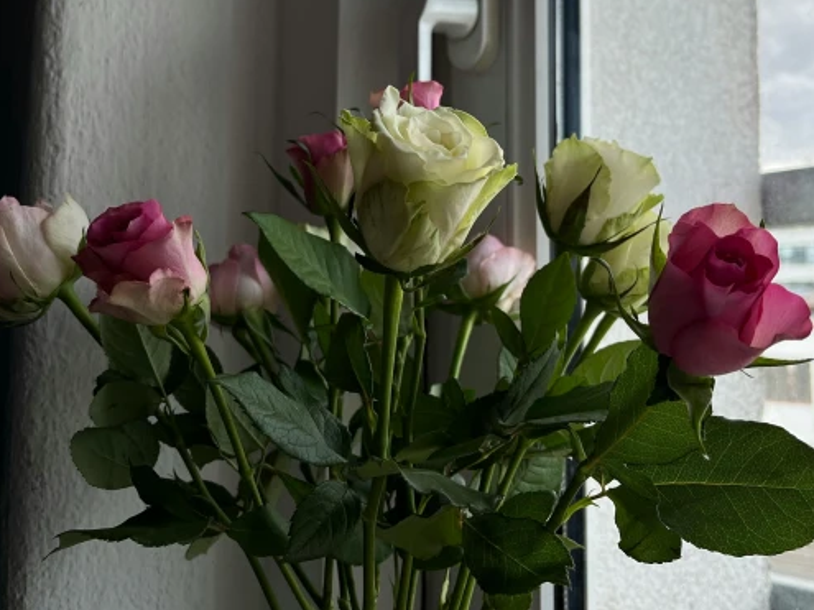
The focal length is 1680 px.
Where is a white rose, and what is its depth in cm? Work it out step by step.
Pixel: (420, 180)
Edge pixels: (416, 270), (421, 107)
Span in pixels = √((421 − 416)² + (270 − 107)²) = 163 px
Physical span ≈ 6.0 cm
Depth = focal length × physical span / span in pixels = 1680 × 6.0 / 163 = 61.8 cm
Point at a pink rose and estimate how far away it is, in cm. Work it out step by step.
Pixel: (722, 295)
Edge pixels: (714, 206), (729, 372)
Span in pixels = √((729 − 714)² + (372 − 206)²) = 167 px
Physical span ≈ 5.7 cm
Depth = focal length × physical span / span in pixels = 1680 × 5.7 / 167 = 57.3 cm
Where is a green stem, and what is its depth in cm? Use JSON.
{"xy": [379, 484], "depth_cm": 65.1}
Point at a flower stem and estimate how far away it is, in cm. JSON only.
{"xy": [260, 503], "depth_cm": 69.6}
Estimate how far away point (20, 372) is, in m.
0.840
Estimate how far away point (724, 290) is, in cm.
56.8
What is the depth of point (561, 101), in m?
0.879
